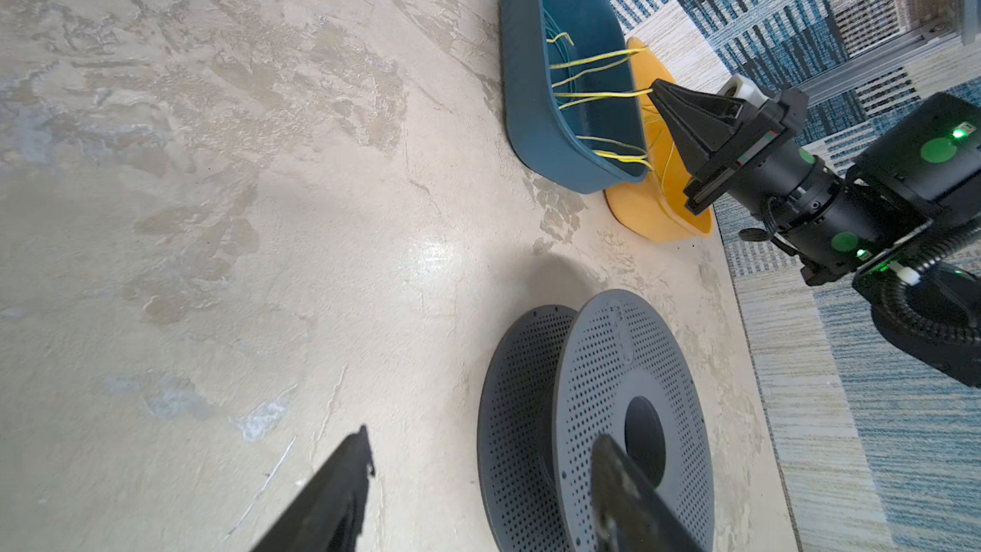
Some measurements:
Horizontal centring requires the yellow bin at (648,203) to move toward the left.
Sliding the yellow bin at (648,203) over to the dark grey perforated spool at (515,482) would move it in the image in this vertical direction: down.
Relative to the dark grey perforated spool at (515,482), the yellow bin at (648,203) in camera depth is farther.
